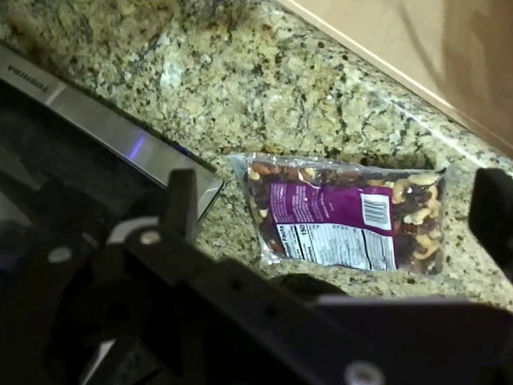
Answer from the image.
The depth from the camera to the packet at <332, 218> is 49.4 cm.
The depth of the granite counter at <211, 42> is 48.5 cm.
